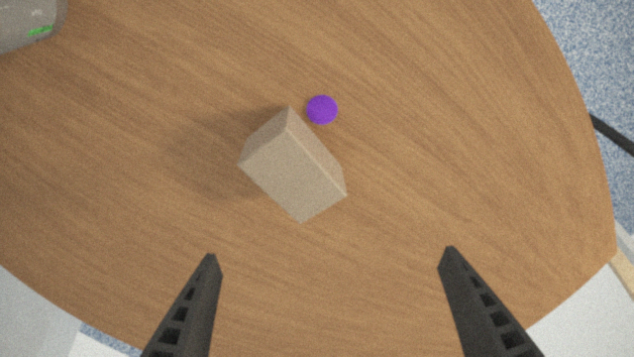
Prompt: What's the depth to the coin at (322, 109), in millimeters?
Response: 210 millimeters

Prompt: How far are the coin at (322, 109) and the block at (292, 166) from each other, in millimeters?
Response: 54 millimeters

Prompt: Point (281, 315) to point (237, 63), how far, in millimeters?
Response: 342 millimeters

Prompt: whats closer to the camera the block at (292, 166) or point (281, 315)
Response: The block at (292, 166)

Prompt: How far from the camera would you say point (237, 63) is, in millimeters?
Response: 189 millimeters

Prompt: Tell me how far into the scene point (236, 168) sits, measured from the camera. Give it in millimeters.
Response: 237 millimeters

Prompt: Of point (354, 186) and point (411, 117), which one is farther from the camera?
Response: Point (354, 186)

